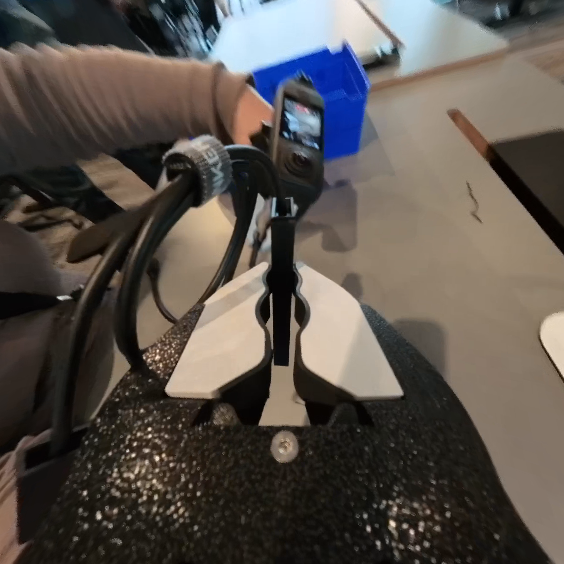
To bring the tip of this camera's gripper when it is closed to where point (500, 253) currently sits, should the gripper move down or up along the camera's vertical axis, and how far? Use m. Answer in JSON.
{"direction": "up", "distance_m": 0.023}

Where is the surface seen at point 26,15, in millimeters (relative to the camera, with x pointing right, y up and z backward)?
(-702, 733, -651)

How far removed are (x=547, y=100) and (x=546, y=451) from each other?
0.517 m

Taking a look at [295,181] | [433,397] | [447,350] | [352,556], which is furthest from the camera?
[447,350]

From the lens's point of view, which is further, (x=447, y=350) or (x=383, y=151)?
(x=383, y=151)

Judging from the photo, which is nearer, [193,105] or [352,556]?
[352,556]

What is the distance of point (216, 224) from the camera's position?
402 mm

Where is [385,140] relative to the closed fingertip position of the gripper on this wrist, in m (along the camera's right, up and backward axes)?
(0.183, 0.241, -0.276)

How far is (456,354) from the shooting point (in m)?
0.224

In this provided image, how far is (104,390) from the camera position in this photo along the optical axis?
0.943 feet

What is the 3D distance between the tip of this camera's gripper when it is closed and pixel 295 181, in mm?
67

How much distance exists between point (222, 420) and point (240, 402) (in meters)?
0.013

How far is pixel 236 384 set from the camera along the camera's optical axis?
2.58 inches

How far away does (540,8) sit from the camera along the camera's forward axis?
2.021 m

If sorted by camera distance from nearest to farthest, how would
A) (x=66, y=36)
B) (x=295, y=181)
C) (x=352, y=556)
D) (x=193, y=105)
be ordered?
1. (x=352, y=556)
2. (x=295, y=181)
3. (x=193, y=105)
4. (x=66, y=36)

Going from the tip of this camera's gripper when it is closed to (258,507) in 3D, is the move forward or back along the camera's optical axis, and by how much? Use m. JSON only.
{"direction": "back", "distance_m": 0.102}

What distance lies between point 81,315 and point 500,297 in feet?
1.081

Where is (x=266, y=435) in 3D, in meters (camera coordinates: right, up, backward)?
(-0.003, -0.033, -0.051)

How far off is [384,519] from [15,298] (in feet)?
1.274

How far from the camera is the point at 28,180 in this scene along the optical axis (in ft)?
2.759

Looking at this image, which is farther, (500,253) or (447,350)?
(500,253)

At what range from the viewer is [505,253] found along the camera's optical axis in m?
0.264

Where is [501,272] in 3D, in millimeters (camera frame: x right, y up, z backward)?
(235, 10, -254)

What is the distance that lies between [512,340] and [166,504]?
0.966 ft

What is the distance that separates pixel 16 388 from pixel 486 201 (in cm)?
58.2

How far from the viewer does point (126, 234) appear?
0.219ft

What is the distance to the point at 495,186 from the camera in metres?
0.314
